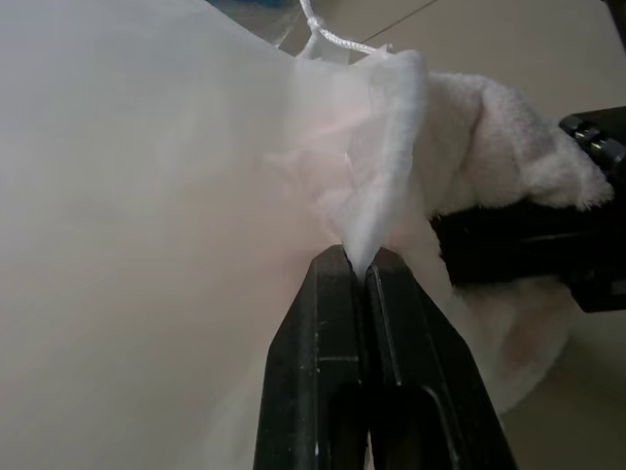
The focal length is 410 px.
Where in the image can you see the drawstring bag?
[139,243]

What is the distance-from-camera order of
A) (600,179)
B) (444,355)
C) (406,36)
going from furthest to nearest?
1. (406,36)
2. (600,179)
3. (444,355)

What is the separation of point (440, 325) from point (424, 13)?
37.1cm

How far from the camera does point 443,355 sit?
6.0 cm

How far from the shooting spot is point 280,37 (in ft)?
0.991

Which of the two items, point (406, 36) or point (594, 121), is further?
point (406, 36)

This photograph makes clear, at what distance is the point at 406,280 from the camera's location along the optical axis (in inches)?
2.81

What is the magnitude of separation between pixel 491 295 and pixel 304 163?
7.0cm

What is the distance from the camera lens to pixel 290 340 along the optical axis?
6.5cm

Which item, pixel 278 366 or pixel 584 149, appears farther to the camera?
pixel 584 149

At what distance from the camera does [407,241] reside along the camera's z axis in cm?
9.5

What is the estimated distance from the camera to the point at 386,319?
0.064 metres

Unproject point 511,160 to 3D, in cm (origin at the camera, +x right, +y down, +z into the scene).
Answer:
(5.6, -2.1, 11.3)

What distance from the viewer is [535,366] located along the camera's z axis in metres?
0.137

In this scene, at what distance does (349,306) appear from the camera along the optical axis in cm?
6.7

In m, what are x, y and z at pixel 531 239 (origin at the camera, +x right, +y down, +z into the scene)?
(0.064, 0.001, 0.117)
